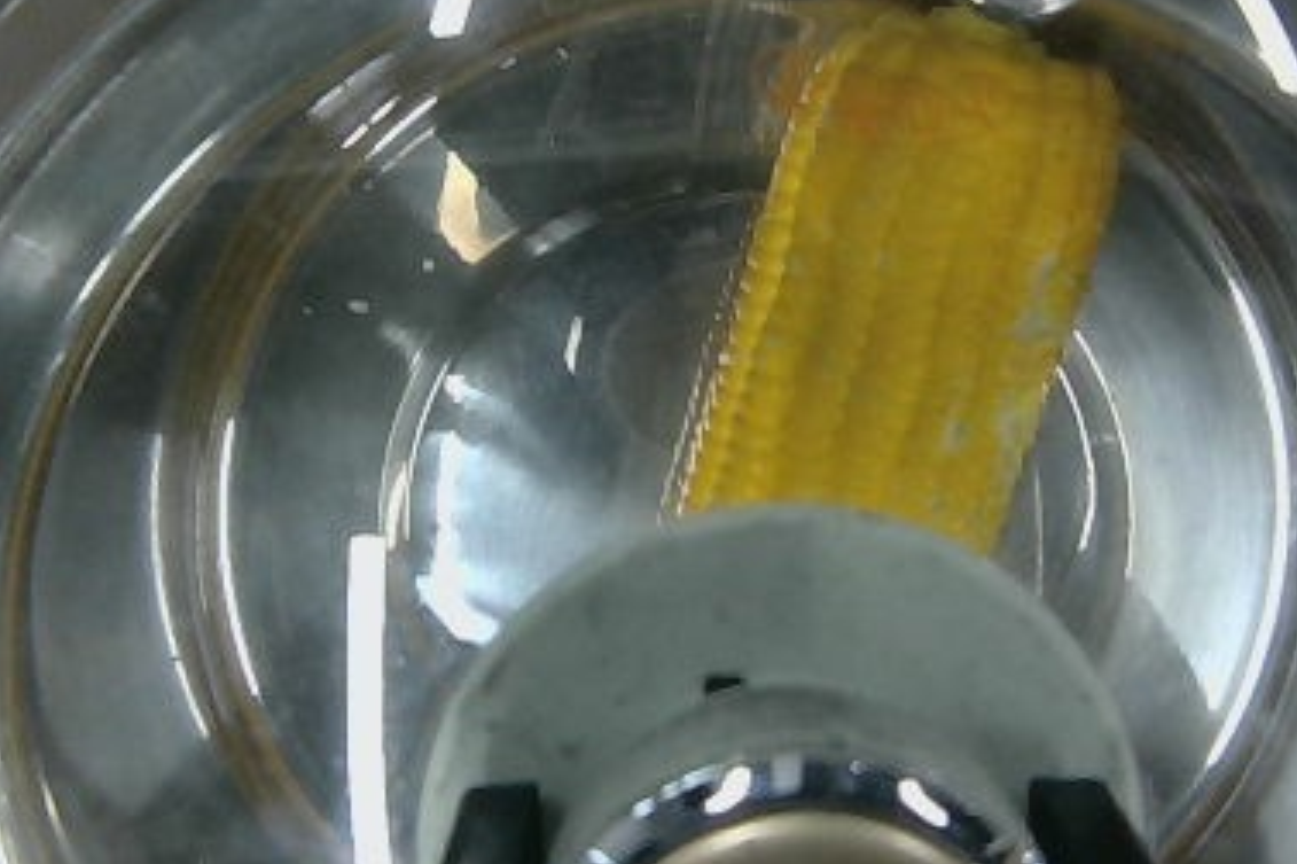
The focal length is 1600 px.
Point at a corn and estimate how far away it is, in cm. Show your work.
Position in the image: (944, 180)
Edge pixels: (755, 238), (1067, 336)
Size in pixels = √((1067 - 755)² + (336 - 238)²) = 327 px
Physical size ≈ 4.8 cm
Depth = focal length · physical size / size in pixels = 1600 · 4.8 / 327 = 23.5 cm
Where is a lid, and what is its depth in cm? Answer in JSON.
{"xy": [239, 294], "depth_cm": 24.2}
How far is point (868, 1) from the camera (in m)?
0.224
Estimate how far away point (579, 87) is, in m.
0.241
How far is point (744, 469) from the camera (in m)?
0.239
